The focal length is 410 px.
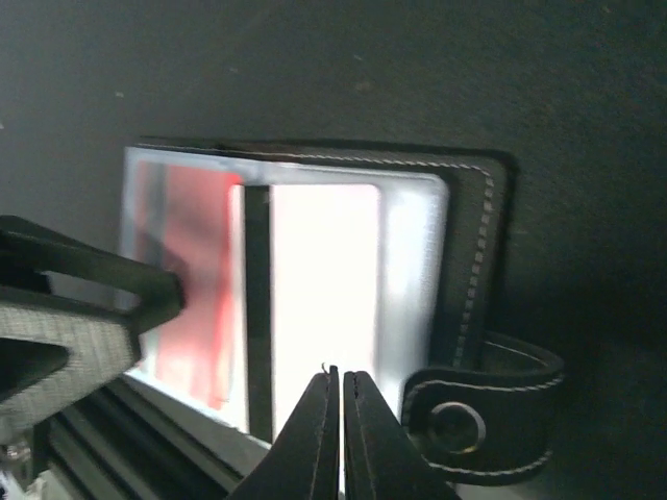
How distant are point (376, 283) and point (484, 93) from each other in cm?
5.2

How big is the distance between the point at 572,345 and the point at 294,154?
3.56 inches

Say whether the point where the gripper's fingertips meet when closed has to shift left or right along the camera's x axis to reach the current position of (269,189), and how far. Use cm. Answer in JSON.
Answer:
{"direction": "left", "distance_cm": 2.1}

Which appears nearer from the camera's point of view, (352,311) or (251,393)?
(352,311)

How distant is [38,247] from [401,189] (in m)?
0.13

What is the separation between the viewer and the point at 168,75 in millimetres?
164

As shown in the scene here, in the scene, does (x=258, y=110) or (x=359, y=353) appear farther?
(x=258, y=110)

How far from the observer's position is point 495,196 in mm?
94

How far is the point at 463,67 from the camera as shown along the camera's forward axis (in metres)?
0.10

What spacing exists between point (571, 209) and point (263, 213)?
8.2 cm

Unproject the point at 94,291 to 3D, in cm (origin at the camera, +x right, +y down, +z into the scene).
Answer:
(-12.3, 2.1, 21.2)

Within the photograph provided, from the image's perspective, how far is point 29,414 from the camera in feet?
0.34

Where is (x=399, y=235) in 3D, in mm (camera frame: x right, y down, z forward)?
(17, -4, 99)

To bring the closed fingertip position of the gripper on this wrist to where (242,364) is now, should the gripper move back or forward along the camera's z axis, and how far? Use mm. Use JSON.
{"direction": "forward", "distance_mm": 40}

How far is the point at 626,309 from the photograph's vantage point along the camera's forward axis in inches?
3.20

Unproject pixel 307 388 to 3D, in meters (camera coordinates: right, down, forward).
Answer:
(-0.004, 0.028, 0.083)

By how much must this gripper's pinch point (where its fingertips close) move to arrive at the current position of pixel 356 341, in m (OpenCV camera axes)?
(0.005, -0.009, 0.014)

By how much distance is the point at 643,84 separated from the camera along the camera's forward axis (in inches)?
3.04

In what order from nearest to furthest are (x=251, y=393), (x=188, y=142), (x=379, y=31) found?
(x=379, y=31) → (x=251, y=393) → (x=188, y=142)

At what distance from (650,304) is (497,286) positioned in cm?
2.9

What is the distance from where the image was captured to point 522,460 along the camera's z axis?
2.82 inches

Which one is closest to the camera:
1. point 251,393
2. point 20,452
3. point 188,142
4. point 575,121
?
point 575,121

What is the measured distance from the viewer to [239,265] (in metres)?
0.13

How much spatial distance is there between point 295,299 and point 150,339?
0.08 m

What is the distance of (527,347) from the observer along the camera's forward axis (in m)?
0.09

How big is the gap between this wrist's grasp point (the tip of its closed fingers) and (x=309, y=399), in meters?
0.02

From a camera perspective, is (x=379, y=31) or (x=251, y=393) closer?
(x=379, y=31)
